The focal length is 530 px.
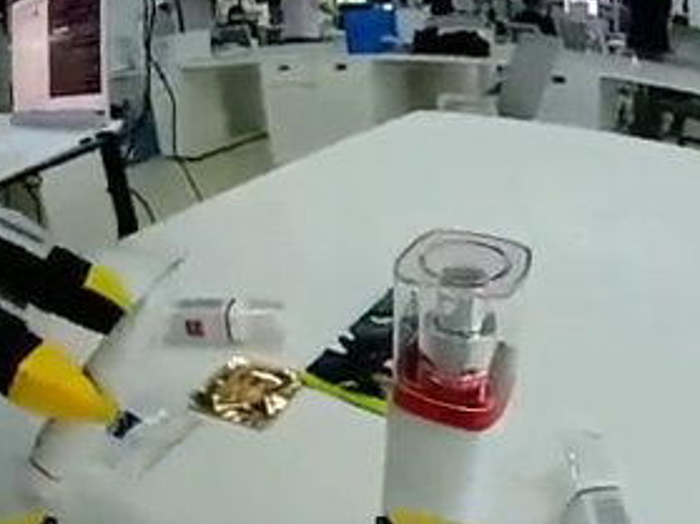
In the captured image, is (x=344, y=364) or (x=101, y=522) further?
(x=344, y=364)

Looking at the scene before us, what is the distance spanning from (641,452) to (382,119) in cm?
268.6

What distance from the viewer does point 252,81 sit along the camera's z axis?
388.7cm

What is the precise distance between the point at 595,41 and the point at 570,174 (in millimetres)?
2956

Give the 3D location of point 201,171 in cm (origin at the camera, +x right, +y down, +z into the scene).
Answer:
(-101.1, -63.7, 354.6)

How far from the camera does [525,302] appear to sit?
17.60 inches

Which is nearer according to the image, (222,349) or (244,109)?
(222,349)

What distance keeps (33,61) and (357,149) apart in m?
0.581

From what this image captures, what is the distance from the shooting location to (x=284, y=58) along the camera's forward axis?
293.8 centimetres

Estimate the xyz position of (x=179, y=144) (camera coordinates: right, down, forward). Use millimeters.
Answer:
(-1228, -885, 3697)

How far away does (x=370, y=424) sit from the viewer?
0.324m

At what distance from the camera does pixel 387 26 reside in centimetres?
276.6

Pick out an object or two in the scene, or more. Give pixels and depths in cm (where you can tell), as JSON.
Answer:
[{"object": "tube", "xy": [81, 432]}, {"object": "pump bottle", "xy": [450, 374], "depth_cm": 15.8}]

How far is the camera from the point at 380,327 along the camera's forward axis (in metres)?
0.420

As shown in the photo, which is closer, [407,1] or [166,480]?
[166,480]

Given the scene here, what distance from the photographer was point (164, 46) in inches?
135.62

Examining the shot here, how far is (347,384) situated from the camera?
36.0cm

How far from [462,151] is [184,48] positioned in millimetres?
3276
